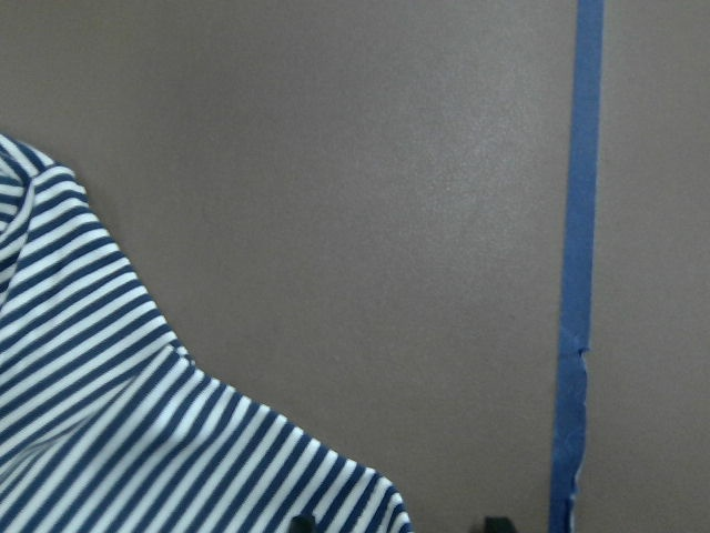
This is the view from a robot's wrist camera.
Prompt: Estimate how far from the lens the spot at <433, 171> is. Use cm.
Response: 18.3 cm

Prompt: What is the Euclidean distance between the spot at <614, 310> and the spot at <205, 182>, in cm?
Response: 14.6 cm

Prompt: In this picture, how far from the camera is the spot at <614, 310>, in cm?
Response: 17.1 cm

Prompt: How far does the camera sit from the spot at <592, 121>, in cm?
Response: 18.8 cm

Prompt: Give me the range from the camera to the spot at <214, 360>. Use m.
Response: 0.166 m

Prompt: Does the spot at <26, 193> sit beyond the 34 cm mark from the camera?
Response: no

